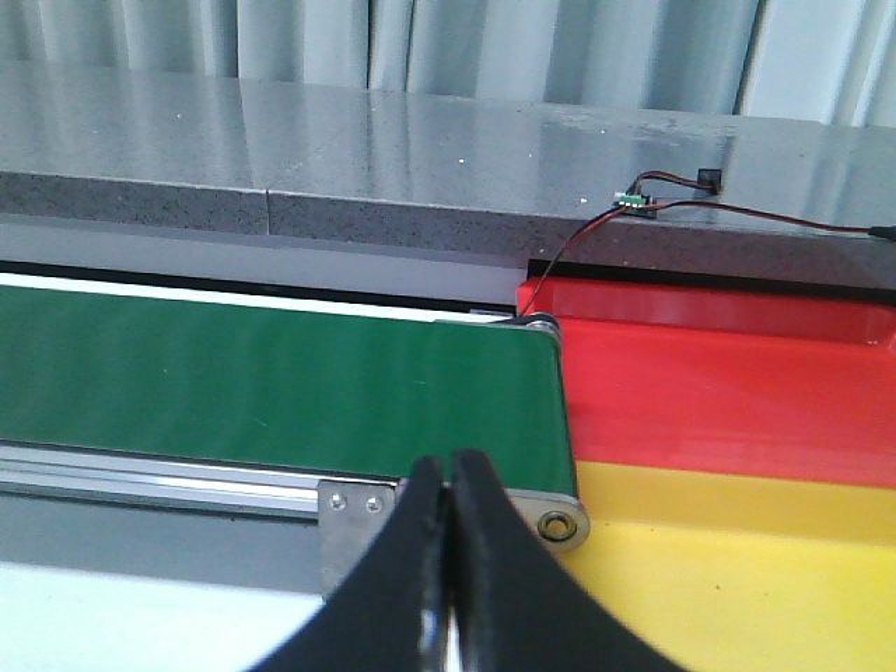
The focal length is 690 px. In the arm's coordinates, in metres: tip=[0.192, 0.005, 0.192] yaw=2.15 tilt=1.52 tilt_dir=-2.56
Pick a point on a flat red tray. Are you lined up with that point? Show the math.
Flat red tray: at (728, 380)
Spot straight below the gripper: below the picture
Gap right in the picture ≈ 0.210 m
Gap up in the picture ≈ 0.362 m
Picture right, in the arm's axes = (cos(yaw), sin(yaw)) = (cos(2.15), sin(2.15)) = (-0.547, 0.837)
Picture up, in the arm's axes = (-sin(yaw), cos(yaw)) = (-0.837, -0.547)
Move = gap right × picture right + gap up × picture up = 0.210 × (-0.547, 0.837) + 0.362 × (-0.837, -0.547) = (-0.418, -0.022) m
Goal = tip + move = (0.192, 0.005) + (-0.418, -0.022) = (-0.226, -0.017) m
Distance to move = √((-0.418)² + (-0.022)²) = 0.419 m
Lined up (within 0.02 m)? 0.419 ≥ 0.02, so no
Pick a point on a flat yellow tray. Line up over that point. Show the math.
Flat yellow tray: at (728, 562)
Spot straight below the gripper: below the picture
Gap right in the picture ≈ 0.143 m
Gap up in the picture ≈ 0.181 m
Picture right, in the arm's axes = (cos(yaw), sin(yaw)) = (cos(2.15), sin(2.15)) = (-0.547, 0.837)
Picture up, in the arm's axes = (-sin(yaw), cos(yaw)) = (-0.837, -0.547)
Move = gap right × picture right + gap up × picture up = 0.143 × (-0.547, 0.837) + 0.181 × (-0.837, -0.547) = (-0.230, 0.021) m
Goal = tip + move = (0.192, 0.005) + (-0.230, 0.021) = (-0.038, 0.026) m
Distance to move = √((-0.230)² + 0.021²) = 0.231 m
Lined up already (within 0.02 m)? 0.231 ≥ 0.02, so no
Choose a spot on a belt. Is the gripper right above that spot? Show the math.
Belt: at (282, 385)
Spot straight below the gripper: below the picture
Gap right in the picture ≈ -0.085 m
Gap up in the picture ≈ 0.215 m
Picture right, in the arm's axes = (cos(yaw), sin(yaw)) = (cos(2.15), sin(2.15)) = (-0.547, 0.837)
Picture up, in the arm's axes = (-sin(yaw), cos(yaw)) = (-0.837, -0.547)
Move = gap right × picture right + gap up × picture up = -0.085 × (-0.547, 0.837) + 0.215 × (-0.837, -0.547) = (-0.133, -0.189) m
Goal = tip + move = (0.192, 0.005) + (-0.133, -0.189) = (0.059, -0.184) m
Distance to move = √((-0.133)² + (-0.189)²) = 0.231 m
Lined up (within 0.02 m)? 0.231 ≥ 0.02, so no
